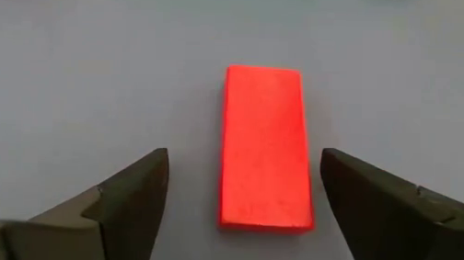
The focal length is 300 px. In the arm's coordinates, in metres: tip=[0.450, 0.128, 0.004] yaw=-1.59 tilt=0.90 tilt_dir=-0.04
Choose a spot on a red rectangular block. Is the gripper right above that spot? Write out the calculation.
Red rectangular block: pixel (263, 149)
Spot straight below the gripper: (243, 160)
Offset right in the picture ≈ 0.006 m
Offset up in the picture ≈ -0.001 m
Picture right, in the arm's axes = (cos(yaw), sin(yaw)) = (cos(-1.59), sin(-1.59)) = (-0.019, -1.000)
Picture up, in the arm's axes = (-sin(yaw), cos(yaw)) = (1.000, -0.019)
Move = offset right * picture right + offset up * picture up = 0.006 * (-0.019, -1.000) + (-0.001) * (1.000, -0.019) = (-0.001, -0.006) m
Goal = tip + move = (0.450, 0.128) + (-0.001, -0.006) = (0.449, 0.122) m
Length of the move = sqrt((-0.001)^2 + (-0.006)^2) = 0.006 m
Lined up (within 0.02 m)? 0.006 < 0.02, so yes
